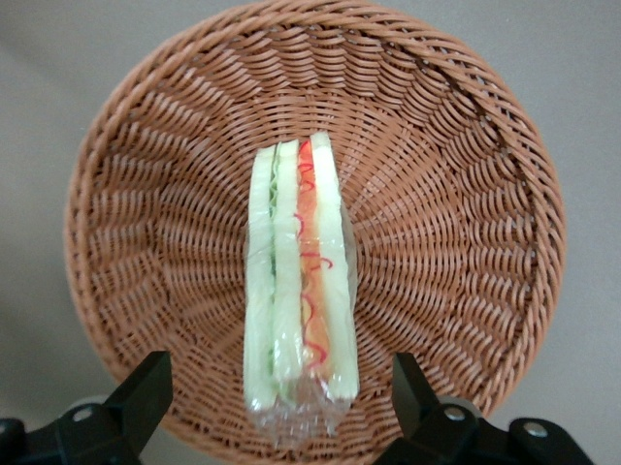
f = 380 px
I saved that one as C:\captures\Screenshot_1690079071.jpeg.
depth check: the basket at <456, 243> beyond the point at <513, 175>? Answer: yep
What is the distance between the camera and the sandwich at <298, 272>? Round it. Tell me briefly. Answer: 18 cm, roughly.
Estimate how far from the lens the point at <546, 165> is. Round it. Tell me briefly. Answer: 20 cm.
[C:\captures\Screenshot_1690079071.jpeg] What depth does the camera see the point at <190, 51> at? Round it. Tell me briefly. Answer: Estimated at 20 cm.
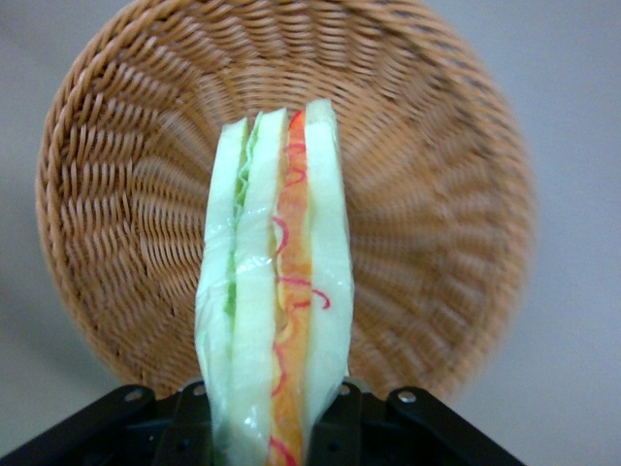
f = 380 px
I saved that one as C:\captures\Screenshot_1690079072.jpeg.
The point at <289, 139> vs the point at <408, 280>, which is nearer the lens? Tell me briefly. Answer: I'd say the point at <289, 139>.
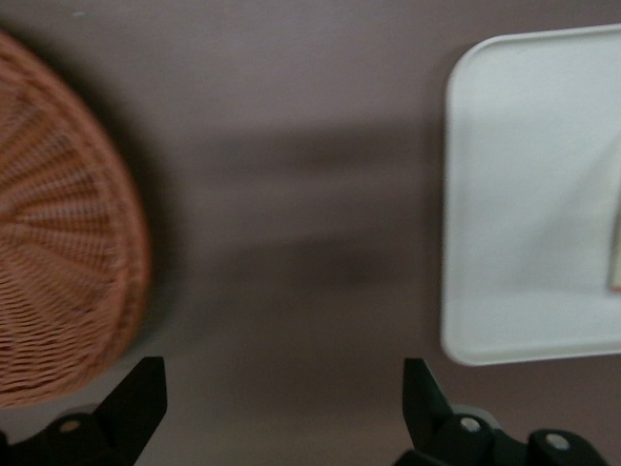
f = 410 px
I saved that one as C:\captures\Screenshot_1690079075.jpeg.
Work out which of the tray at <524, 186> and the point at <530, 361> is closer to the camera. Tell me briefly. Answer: The tray at <524, 186> is nearer.
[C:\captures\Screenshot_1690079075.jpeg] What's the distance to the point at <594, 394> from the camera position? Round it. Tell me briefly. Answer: That's 38 cm.
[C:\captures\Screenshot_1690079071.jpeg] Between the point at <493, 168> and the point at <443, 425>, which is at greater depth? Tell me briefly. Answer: I'd go with the point at <493, 168>.
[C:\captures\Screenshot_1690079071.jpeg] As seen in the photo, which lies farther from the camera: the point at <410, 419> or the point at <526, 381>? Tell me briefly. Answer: It would be the point at <526, 381>.
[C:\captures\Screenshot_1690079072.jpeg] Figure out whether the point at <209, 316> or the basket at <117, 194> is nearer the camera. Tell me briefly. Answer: The point at <209, 316> is in front.
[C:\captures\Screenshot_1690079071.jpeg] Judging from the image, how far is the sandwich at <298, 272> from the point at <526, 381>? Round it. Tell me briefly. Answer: ~22 cm
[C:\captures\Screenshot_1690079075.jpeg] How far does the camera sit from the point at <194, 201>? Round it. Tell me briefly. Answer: Approximately 31 cm.
